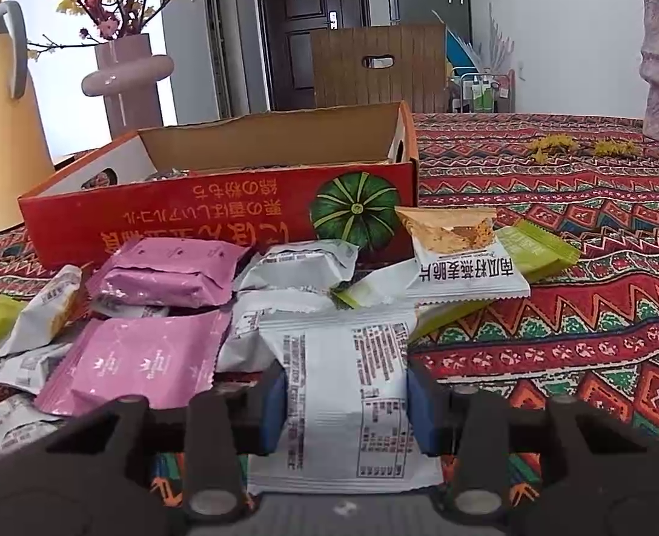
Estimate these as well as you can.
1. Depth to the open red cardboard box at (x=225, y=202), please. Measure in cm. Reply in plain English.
The distance between the lens and the open red cardboard box at (x=225, y=202) is 29.0 cm.
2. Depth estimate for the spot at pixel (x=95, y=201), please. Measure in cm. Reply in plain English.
Along the camera's viewing axis, the spot at pixel (x=95, y=201) is 30.1 cm out.
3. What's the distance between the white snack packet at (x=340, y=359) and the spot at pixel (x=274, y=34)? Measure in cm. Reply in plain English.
The vector from the white snack packet at (x=340, y=359) to the spot at pixel (x=274, y=34) has a length of 497.3 cm.
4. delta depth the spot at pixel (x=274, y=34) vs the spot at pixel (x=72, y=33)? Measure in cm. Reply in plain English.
How much farther the spot at pixel (x=274, y=34) is than the spot at pixel (x=72, y=33) from the camera: 194.4 cm.
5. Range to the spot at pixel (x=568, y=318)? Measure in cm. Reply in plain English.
The spot at pixel (x=568, y=318) sits 22.6 cm from the camera.
